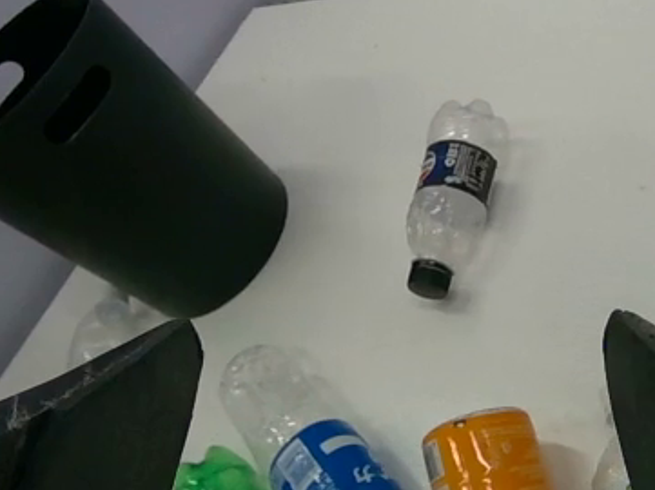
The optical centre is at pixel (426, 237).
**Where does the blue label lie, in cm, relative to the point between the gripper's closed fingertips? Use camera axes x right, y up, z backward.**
-5.8, -11.9, -27.0

